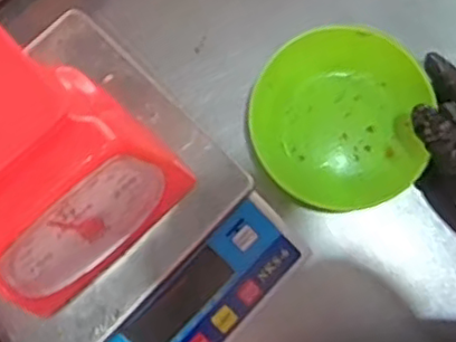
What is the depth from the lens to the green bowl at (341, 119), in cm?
52.1
